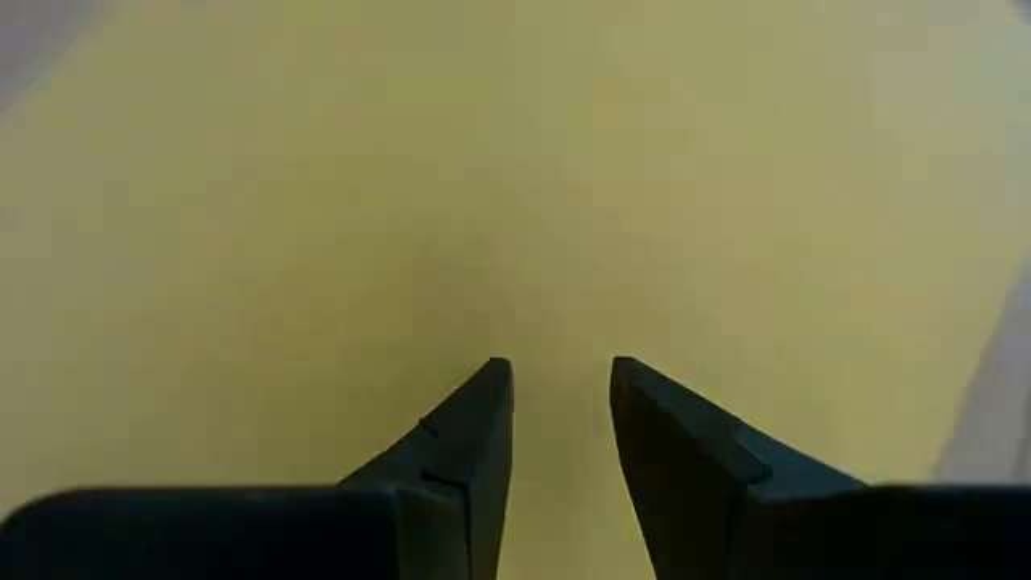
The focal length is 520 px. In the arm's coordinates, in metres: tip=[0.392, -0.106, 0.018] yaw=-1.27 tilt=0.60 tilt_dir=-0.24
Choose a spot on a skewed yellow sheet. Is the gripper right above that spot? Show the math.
Skewed yellow sheet: pixel (322, 192)
Spot straight below the gripper: (547, 385)
Offset right in the picture ≈ -0.050 m
Offset up in the picture ≈ 0.040 m
Picture right, in the arm's axes = (cos(yaw), sin(yaw)) = (cos(-1.27), sin(-1.27)) = (0.296, -0.955)
Picture up, in the arm's axes = (-sin(yaw), cos(yaw)) = (0.955, 0.296)
Move = offset right * picture right + offset up * picture up = -0.050 * (0.296, -0.955) + 0.040 * (0.955, 0.296) = (0.023, 0.060) m
Target = tip + move = (0.392, -0.106) + (0.023, 0.060) = (0.415, -0.046) m
Distance to move = sqrt(0.023^2 + 0.060^2) = 0.064 m
Lined up (within 0.02 m)? 0.064 >= 0.02, so no
